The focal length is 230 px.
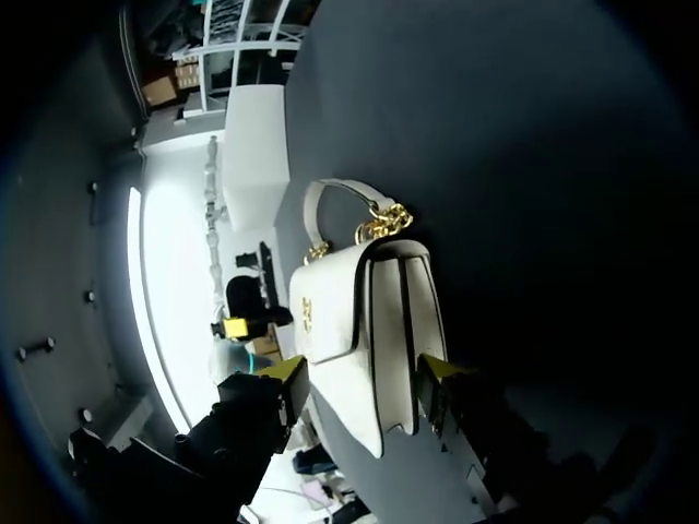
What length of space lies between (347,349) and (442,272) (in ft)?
0.22

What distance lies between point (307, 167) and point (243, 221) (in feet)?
1.25

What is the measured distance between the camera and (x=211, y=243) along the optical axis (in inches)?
68.52

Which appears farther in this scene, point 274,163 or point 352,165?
point 274,163

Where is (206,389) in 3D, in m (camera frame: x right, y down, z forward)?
(-1.881, 1.432, 2.098)

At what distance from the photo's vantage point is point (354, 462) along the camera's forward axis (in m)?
0.41

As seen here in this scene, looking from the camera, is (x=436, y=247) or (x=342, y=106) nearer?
(x=436, y=247)

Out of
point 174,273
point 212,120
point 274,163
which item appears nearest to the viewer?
point 274,163

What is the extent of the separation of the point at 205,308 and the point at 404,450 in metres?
2.73

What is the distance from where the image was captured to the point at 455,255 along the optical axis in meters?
0.12

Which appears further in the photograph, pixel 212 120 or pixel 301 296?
pixel 212 120

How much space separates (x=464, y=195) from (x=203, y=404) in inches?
128.95

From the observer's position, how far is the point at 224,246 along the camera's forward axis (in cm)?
233.0

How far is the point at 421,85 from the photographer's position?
10.7 centimetres

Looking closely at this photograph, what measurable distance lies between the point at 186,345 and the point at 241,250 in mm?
1353

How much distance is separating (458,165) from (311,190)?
0.676ft

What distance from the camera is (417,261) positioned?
129mm

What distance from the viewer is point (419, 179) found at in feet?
0.43

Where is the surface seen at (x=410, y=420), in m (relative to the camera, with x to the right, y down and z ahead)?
(0.028, 0.086, 0.112)

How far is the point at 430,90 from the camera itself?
0.332 ft

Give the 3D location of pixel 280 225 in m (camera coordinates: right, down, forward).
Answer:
(-0.231, -0.132, 0.624)

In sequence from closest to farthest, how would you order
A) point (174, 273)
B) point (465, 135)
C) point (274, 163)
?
point (465, 135) < point (274, 163) < point (174, 273)

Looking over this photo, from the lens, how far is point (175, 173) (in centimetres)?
206.6
